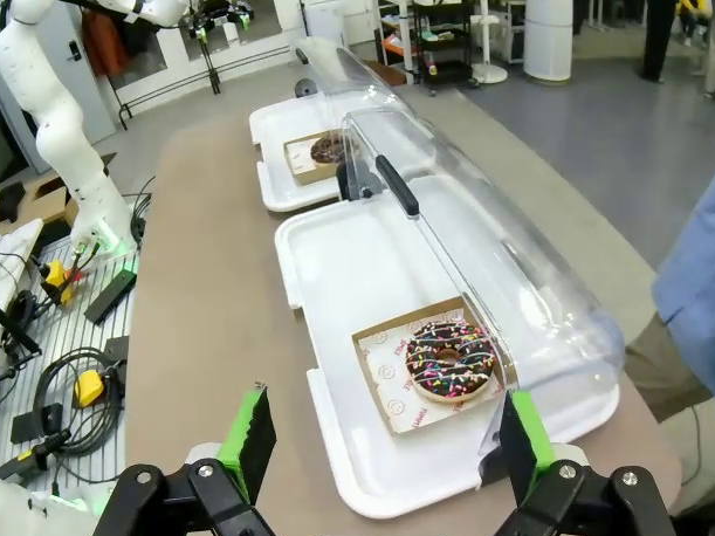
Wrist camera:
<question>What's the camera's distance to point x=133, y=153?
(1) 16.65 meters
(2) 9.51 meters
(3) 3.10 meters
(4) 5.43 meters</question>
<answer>(3) 3.10 meters</answer>
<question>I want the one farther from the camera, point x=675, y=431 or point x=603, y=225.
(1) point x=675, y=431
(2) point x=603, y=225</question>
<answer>(2) point x=603, y=225</answer>
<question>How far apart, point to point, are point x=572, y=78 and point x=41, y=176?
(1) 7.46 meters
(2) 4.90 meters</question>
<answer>(2) 4.90 meters</answer>
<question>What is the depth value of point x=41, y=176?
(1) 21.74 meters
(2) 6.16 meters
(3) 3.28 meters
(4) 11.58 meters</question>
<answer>(3) 3.28 meters</answer>
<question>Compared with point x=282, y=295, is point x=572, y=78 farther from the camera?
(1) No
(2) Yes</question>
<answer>(2) Yes</answer>
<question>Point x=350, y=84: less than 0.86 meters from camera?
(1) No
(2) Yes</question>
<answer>(2) Yes</answer>
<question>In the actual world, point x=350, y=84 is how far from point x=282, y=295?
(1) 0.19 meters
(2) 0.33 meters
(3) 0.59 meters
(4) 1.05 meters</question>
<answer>(2) 0.33 meters</answer>
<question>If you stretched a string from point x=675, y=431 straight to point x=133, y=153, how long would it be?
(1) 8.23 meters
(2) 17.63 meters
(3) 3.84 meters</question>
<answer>(3) 3.84 meters</answer>
